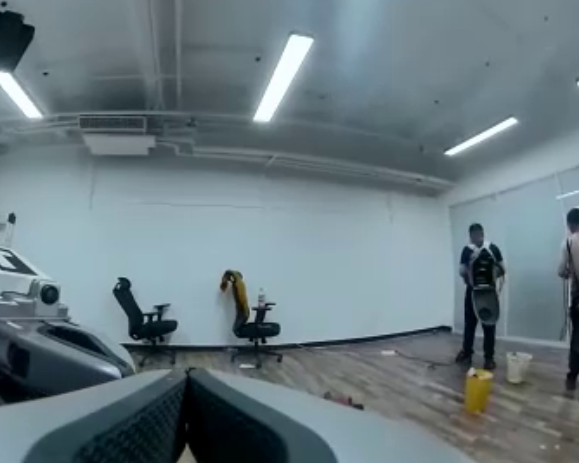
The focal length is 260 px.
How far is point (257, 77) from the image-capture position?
3287 millimetres

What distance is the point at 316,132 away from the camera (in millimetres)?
4520

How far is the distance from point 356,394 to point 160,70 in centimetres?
418.1

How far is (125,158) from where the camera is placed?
3508 millimetres

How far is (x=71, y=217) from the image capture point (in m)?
3.023

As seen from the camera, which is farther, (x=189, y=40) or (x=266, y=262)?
(x=266, y=262)

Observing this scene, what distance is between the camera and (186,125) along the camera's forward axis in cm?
333.7

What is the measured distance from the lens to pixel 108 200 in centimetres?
330.4

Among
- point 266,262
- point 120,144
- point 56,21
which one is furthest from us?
point 266,262

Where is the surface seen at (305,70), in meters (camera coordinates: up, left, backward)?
(2.124, -0.329, -3.335)

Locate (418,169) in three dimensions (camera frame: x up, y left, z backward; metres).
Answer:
(1.225, -2.627, -5.384)

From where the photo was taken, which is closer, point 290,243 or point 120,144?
point 120,144

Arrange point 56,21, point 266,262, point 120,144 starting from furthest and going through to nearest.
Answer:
point 266,262 > point 120,144 > point 56,21

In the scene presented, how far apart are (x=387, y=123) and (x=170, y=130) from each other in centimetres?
379.6

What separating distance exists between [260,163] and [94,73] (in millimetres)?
2862

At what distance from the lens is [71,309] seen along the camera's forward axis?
9.204 feet

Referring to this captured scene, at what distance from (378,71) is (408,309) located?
4.036 m

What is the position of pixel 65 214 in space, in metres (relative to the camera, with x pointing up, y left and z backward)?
(0.318, 3.346, -2.981)

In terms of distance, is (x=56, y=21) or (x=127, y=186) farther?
(x=127, y=186)

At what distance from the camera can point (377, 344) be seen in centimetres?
441.7

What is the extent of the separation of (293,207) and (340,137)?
1.510 m

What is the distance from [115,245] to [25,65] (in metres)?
2.774

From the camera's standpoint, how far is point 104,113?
2.524 m
